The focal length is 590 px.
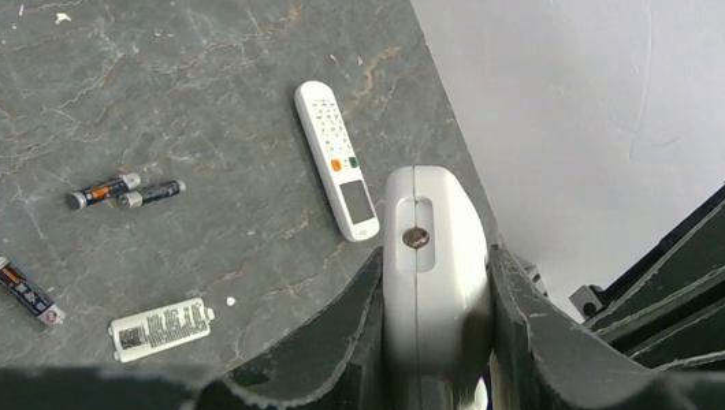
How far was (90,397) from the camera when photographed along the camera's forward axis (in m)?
0.036

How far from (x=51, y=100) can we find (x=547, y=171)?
0.626 meters

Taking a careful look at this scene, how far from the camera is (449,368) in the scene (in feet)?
0.349

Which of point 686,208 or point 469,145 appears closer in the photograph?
point 686,208

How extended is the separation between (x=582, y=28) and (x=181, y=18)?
51.6 cm

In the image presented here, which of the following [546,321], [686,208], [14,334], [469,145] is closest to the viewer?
[546,321]

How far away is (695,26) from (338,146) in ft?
1.581

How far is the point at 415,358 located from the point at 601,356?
0.117ft

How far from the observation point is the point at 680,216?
0.727 m

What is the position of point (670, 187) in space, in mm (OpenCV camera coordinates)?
(405, -22, 725)

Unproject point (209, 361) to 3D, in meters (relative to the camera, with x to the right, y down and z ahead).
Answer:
(-0.093, 0.098, 0.389)

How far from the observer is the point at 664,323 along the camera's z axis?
0.171m

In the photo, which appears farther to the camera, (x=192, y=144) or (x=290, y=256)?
(x=290, y=256)

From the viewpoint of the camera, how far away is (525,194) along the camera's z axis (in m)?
0.832

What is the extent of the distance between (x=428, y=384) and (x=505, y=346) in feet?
0.052

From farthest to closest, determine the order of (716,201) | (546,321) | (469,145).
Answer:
1. (469,145)
2. (716,201)
3. (546,321)

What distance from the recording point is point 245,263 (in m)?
0.435

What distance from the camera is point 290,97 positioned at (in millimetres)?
528

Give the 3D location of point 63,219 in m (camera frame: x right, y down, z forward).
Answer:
(-0.160, 0.007, 0.347)

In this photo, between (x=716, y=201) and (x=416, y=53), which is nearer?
(x=716, y=201)

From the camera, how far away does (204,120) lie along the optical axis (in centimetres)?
44.4

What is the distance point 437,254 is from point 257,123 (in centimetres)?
39.8

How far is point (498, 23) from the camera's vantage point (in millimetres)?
796
